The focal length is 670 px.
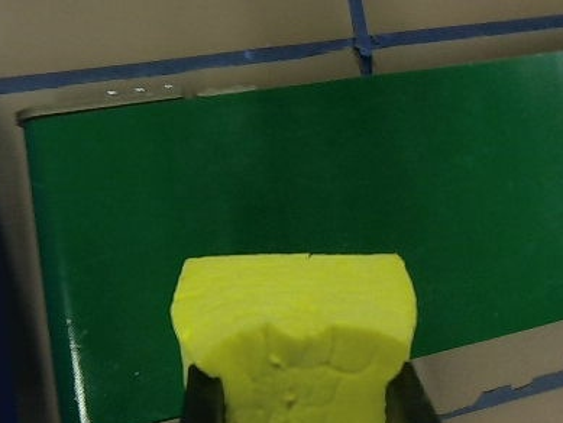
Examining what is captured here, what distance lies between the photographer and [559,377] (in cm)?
44.4

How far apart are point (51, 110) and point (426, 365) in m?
0.266

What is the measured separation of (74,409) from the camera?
0.303 m

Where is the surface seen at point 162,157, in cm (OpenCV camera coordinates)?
(-5.8, -2.7, 32.5)

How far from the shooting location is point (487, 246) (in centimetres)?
36.3

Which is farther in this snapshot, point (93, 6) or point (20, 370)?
point (93, 6)

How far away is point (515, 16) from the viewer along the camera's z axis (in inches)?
18.33

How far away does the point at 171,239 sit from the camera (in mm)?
322

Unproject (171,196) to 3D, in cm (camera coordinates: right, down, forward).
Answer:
(-5.4, -0.7, 32.5)

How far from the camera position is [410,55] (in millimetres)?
443

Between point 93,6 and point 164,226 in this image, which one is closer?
point 164,226

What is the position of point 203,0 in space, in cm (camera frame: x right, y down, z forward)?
(-4.9, -13.3, 41.2)

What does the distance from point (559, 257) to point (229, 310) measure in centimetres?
27.0

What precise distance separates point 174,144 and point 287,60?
127mm

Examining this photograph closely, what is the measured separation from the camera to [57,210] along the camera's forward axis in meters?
0.311

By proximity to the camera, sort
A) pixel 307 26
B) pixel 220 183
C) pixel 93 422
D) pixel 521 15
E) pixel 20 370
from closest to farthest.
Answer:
pixel 93 422 < pixel 220 183 < pixel 20 370 < pixel 307 26 < pixel 521 15

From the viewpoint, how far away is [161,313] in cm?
31.7

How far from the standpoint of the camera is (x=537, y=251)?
0.370 m

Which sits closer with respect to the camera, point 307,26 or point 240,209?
point 240,209

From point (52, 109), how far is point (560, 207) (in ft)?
0.899

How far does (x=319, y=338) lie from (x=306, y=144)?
0.206 meters

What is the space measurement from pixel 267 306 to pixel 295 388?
0.063 ft

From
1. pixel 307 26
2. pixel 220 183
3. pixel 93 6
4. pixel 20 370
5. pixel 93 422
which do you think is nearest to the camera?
pixel 93 422
